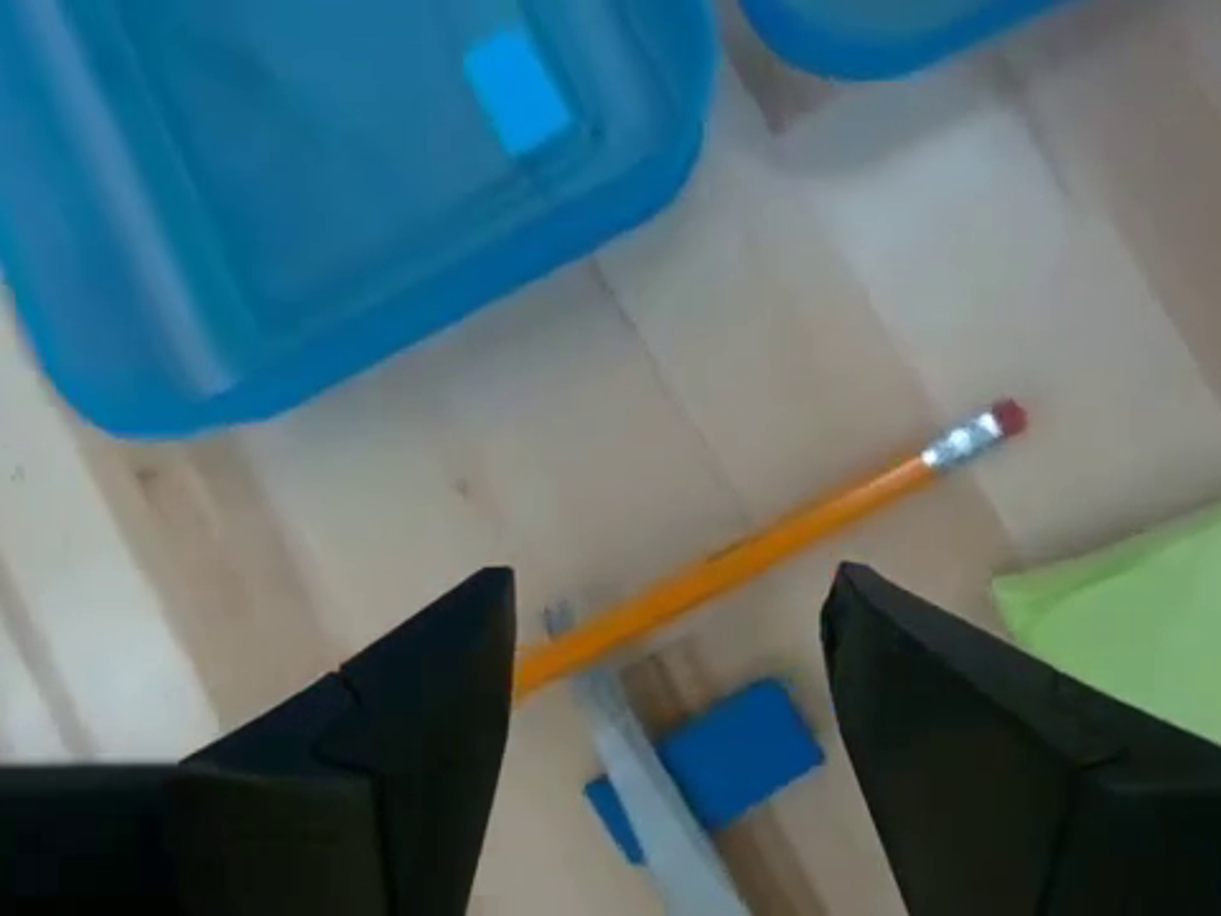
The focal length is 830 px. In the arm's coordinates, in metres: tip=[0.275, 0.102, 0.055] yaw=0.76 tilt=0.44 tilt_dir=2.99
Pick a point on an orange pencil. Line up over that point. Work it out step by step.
Orange pencil: at (761, 553)
Going straight down, the gripper lands at: (725, 550)
Gap right in the image ≈ 0.007 m
Gap up in the image ≈ 0.000 m
Image right, in the arm's axes = (cos(yaw), sin(yaw)) = (cos(0.76), sin(0.76)) = (0.725, 0.689)
Image up, in the arm's axes = (-sin(yaw), cos(yaw)) = (-0.689, 0.725)
Move = gap right * image right + gap up * image up = 0.007 * (0.725, 0.689) + 0.000 * (-0.689, 0.725) = (0.005, 0.005) m
New position = tip + move = (0.275, 0.102) + (0.005, 0.005) = (0.280, 0.107) m
Length of the move = sqrt(0.005^2 + 0.005^2) = 0.007 m
Already lined up (within 0.02 m)? 0.007 < 0.02, so yes
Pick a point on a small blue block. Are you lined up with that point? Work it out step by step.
Small blue block: at (718, 759)
Going straight down, the gripper lands at: (725, 550)
Gap right in the image ≈ -0.001 m
Gap up in the image ≈ -0.042 m
Image right, in the arm's axes = (cos(yaw), sin(yaw)) = (cos(0.76), sin(0.76)) = (0.725, 0.689)
Image up, in the arm's axes = (-sin(yaw), cos(yaw)) = (-0.689, 0.725)
Move = gap right * image right + gap up * image up = -0.001 * (0.725, 0.689) + (-0.042) * (-0.689, 0.725) = (0.028, -0.031) m
New position = tip + move = (0.275, 0.102) + (0.028, -0.031) = (0.303, 0.071) m
Length of the move = sqrt(0.028^2 + (-0.031)^2) = 0.042 m
Lined up (within 0.02 m)? 0.042 >= 0.02, so no
